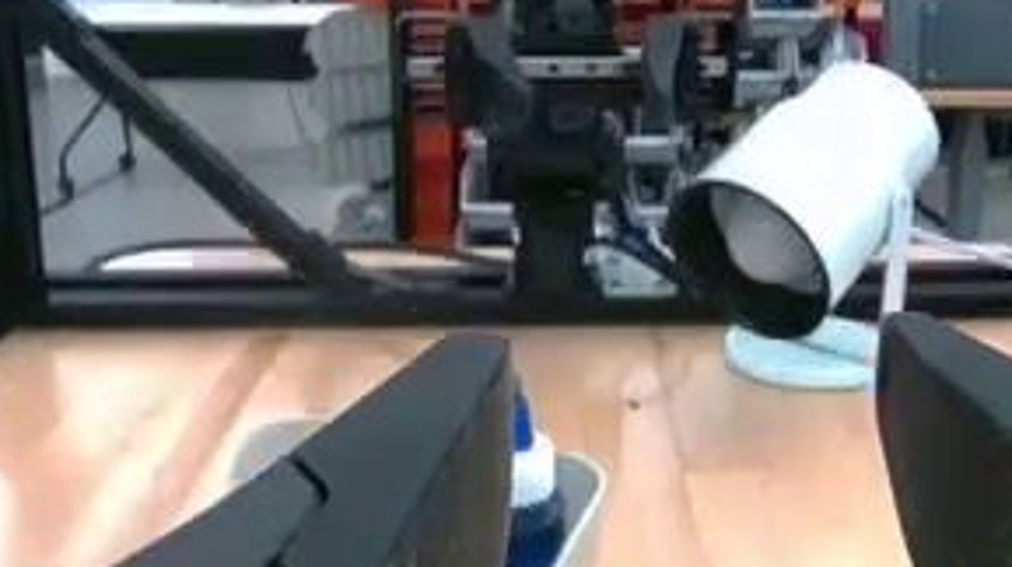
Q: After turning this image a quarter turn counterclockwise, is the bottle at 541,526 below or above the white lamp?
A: Below.
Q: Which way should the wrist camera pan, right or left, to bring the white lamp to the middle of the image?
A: Right.
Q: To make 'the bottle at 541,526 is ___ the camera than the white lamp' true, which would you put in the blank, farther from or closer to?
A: Closer to.
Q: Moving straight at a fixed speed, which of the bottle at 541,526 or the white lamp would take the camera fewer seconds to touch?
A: The bottle.
